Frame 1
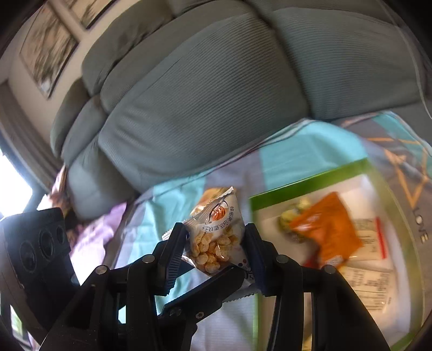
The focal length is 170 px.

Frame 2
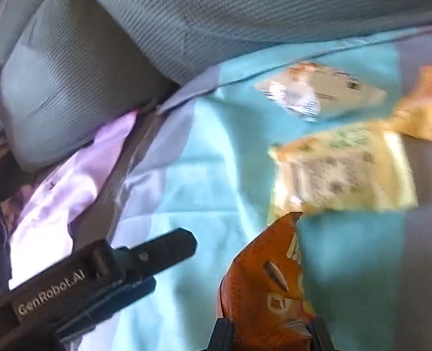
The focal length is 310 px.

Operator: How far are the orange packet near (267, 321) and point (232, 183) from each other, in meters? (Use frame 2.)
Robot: 0.159 m
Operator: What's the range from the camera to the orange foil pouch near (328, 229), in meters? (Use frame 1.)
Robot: 0.140 m
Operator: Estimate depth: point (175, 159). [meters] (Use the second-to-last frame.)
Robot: 0.471 m
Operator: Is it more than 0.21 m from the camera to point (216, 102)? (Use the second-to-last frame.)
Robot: Yes
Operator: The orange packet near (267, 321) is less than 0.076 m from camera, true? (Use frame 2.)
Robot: No
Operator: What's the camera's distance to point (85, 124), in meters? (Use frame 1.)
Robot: 0.611 m
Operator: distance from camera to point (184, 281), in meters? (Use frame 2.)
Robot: 0.238 m
